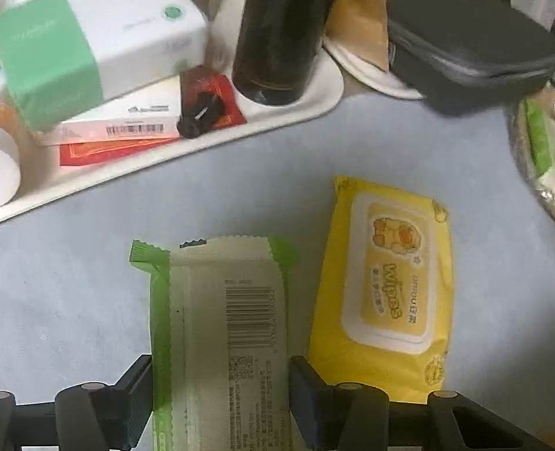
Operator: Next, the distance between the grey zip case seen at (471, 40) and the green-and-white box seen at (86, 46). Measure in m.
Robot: 0.312
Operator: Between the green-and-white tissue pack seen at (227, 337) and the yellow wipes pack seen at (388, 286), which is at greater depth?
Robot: yellow wipes pack
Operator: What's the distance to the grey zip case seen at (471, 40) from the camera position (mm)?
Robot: 334
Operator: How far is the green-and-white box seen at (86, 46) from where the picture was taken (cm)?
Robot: 22.6
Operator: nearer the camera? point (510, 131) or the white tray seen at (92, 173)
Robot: white tray seen at (92, 173)
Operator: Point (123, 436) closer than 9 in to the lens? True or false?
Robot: true
